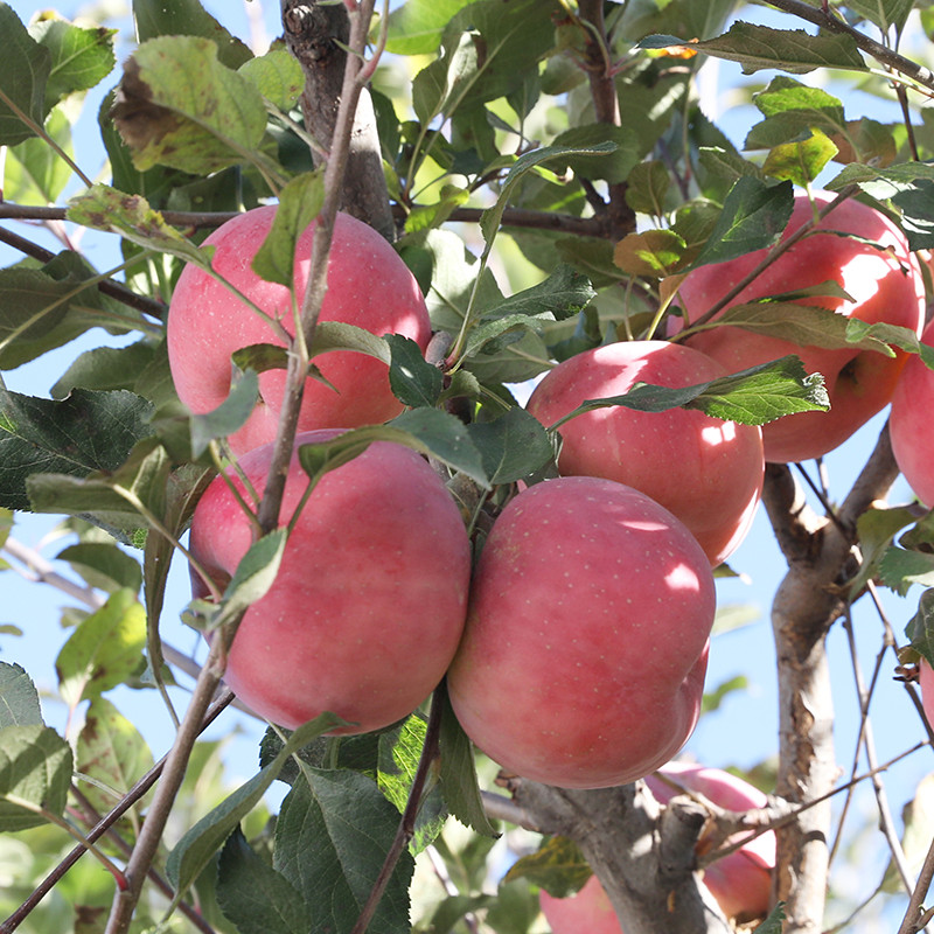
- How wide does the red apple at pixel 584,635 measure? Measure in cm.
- I'd put it at 8.2 cm.
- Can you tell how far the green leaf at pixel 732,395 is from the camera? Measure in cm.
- The camera is 46.3 cm from the green leaf at pixel 732,395.
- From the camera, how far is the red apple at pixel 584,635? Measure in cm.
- I'd say 41.8 cm.
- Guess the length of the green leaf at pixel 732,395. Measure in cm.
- My estimate is 7.8 cm.
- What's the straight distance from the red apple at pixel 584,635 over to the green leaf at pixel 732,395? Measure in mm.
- Looks like 93 mm.
